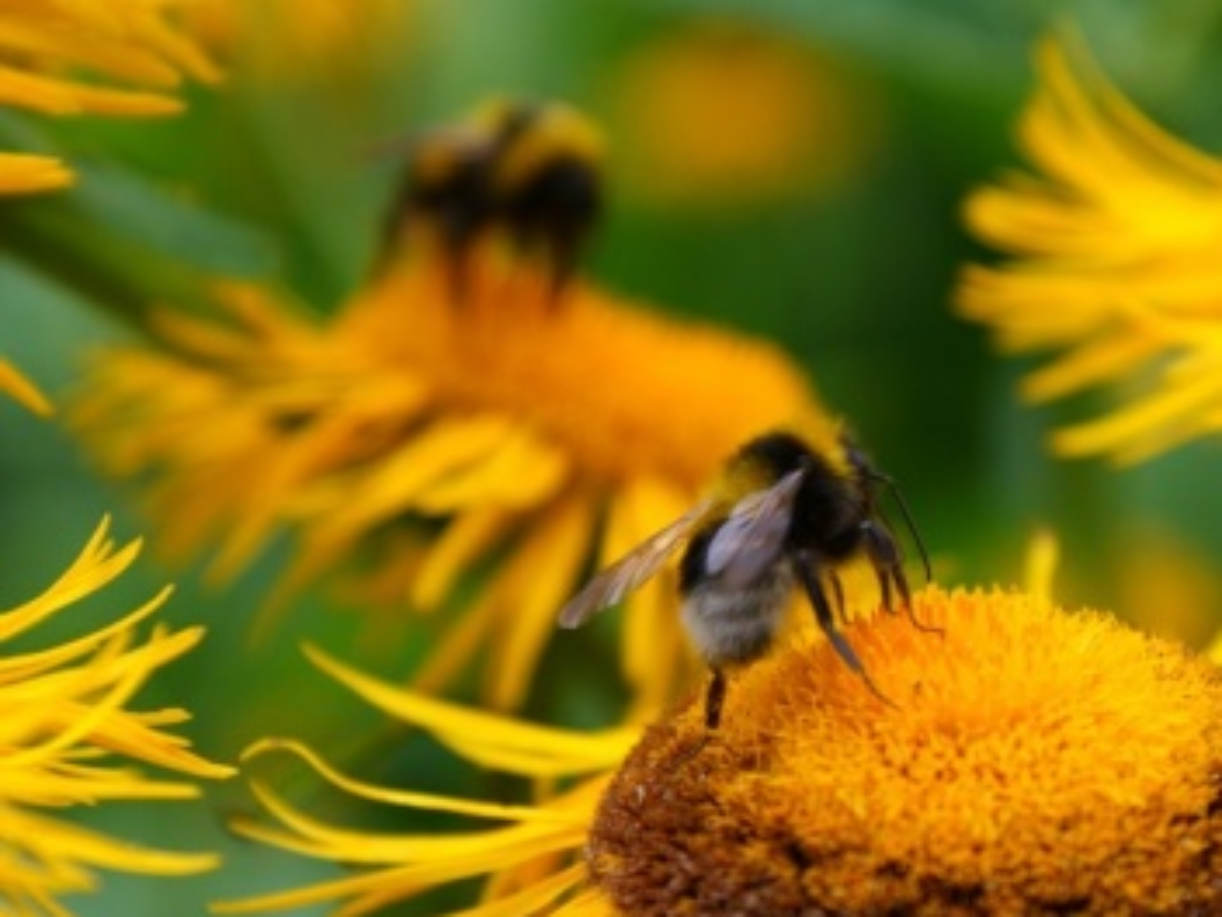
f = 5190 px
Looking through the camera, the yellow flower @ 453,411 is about 0.359 meters away.
